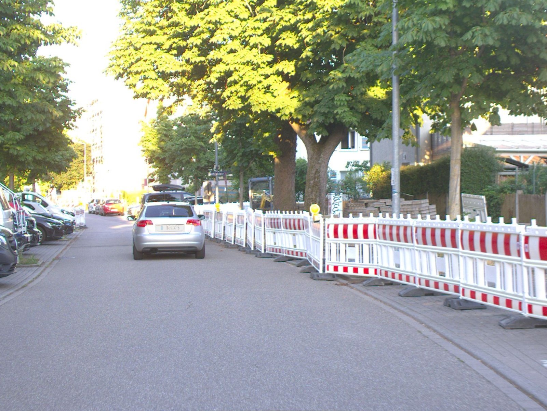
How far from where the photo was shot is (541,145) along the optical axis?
42757 mm

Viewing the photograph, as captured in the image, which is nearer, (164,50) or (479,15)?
(479,15)

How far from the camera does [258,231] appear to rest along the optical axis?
110 feet

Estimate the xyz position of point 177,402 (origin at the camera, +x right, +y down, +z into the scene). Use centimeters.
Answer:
(-66, 136, 816)

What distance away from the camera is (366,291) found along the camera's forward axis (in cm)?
1778

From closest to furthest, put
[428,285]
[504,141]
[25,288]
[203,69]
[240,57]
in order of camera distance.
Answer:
1. [428,285]
2. [25,288]
3. [240,57]
4. [203,69]
5. [504,141]

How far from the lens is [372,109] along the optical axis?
35442mm

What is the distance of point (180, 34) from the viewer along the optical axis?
1454 inches

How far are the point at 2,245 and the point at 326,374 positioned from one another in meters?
10.9

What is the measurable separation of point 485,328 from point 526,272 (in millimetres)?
876

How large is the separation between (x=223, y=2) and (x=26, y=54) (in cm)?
937

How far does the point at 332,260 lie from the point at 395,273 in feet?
8.55

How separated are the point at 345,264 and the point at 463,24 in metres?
4.66

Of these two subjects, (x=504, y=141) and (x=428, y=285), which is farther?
(x=504, y=141)

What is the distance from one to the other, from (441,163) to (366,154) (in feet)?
108

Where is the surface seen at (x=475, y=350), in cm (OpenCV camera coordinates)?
(193, 137, 1117)

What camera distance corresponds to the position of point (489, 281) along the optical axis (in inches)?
560

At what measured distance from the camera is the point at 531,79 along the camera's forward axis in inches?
864

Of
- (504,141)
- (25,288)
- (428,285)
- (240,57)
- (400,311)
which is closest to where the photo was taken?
(400,311)

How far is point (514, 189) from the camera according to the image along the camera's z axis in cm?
3346

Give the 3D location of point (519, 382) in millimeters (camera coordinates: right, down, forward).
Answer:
(1936, 1386, 9248)

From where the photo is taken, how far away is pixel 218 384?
891 centimetres

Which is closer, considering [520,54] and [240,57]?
[520,54]
